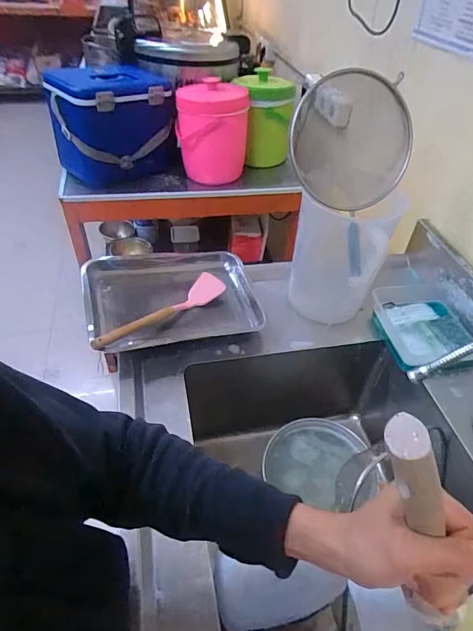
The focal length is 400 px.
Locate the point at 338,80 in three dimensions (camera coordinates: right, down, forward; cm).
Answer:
(29.4, -67.5, 115.3)

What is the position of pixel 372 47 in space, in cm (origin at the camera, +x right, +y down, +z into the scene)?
(33.8, -66.5, 99.9)

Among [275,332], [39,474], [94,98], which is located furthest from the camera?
[94,98]

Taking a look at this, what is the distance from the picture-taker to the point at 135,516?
0.358 meters

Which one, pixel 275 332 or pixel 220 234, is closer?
pixel 275 332

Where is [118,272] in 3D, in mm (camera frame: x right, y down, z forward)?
(-252, -93, 858)

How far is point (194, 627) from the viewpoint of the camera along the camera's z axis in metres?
0.488

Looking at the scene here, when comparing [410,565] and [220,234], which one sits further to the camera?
[220,234]

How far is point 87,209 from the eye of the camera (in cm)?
118.9

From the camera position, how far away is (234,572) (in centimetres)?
54.3

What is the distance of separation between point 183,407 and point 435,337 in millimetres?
522

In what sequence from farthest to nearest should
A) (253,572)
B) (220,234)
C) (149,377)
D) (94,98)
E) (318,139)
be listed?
(220,234)
(318,139)
(94,98)
(149,377)
(253,572)

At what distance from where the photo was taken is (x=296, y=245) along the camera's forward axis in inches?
31.82

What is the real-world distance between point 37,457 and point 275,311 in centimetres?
64.7

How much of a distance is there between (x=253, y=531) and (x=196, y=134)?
43.45 inches

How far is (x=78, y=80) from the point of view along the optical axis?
3.519ft

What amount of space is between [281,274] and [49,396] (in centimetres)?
68.3

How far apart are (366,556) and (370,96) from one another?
4.000ft

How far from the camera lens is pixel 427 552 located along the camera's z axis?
23.0 centimetres

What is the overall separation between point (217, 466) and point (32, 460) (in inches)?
6.32

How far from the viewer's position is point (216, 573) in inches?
21.29

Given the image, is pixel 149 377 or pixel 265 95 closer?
pixel 149 377

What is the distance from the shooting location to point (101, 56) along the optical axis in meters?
1.608
